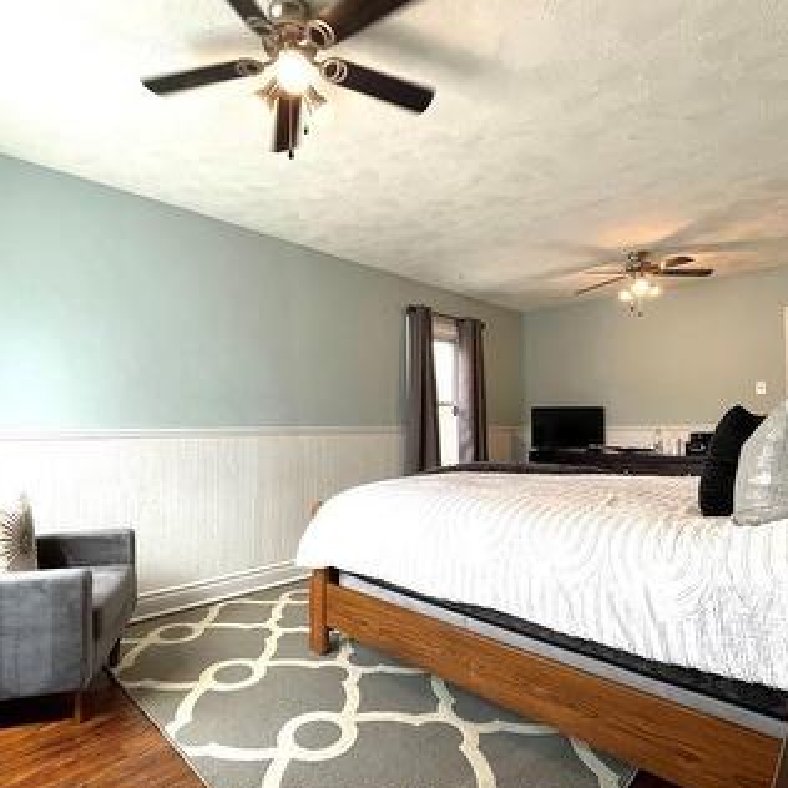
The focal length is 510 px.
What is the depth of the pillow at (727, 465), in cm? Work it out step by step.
Edge pixels: (744, 407), (707, 516)
True size: about 36.0 cm
Size in pixels = sqrt((744 - 707)^2 + (516 - 407)^2) = 115 px
Distance = focal length * true size / size in pixels = 510 * 36.0 / 115 = 159.7 cm
